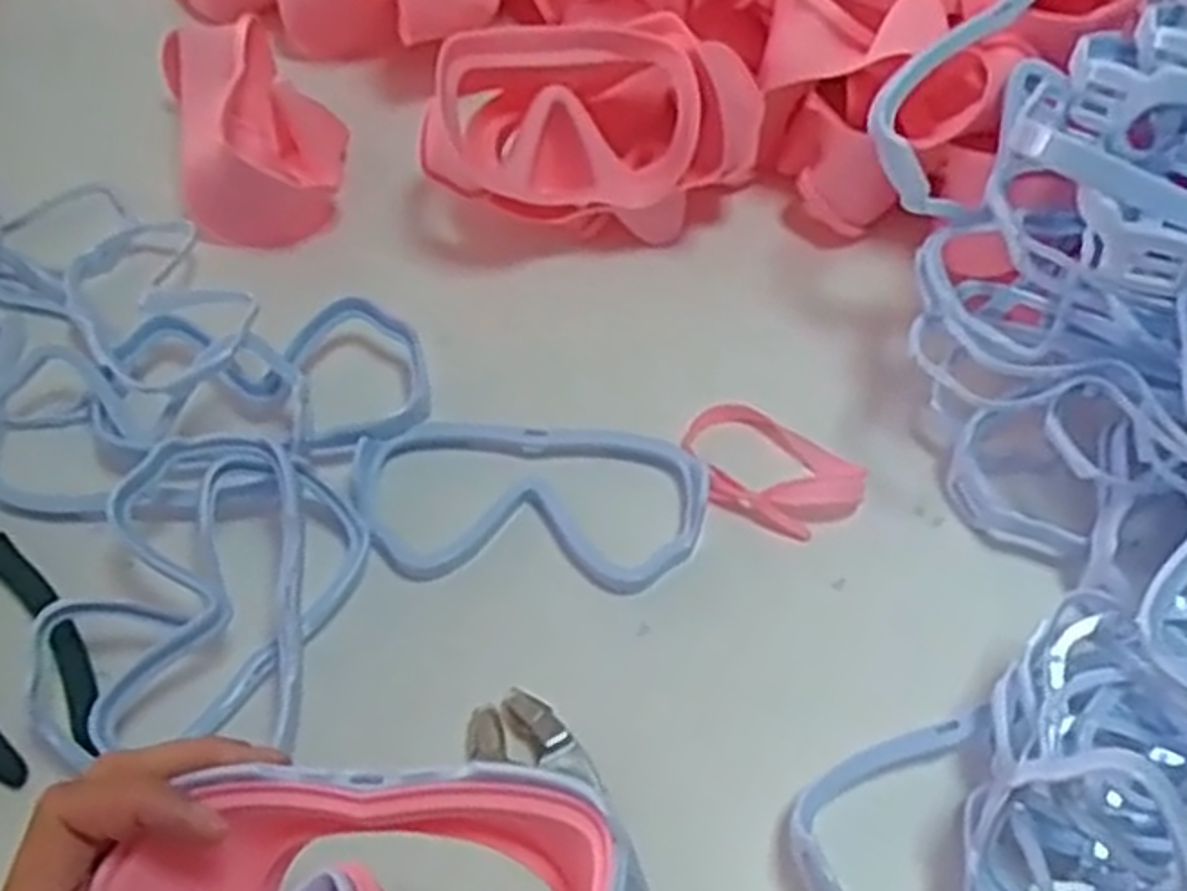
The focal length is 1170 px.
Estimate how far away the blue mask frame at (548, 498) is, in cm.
51.0
